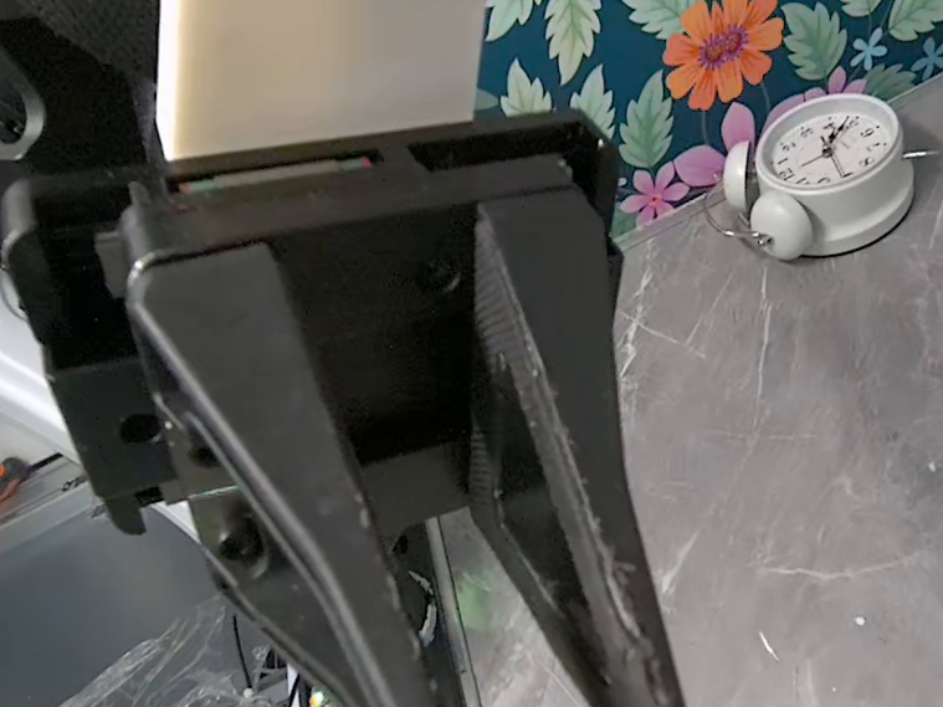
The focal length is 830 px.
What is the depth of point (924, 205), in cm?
62.0
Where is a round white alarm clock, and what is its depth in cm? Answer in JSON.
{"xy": [815, 183], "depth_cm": 60.2}
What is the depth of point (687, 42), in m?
0.693
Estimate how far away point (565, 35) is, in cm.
66.3
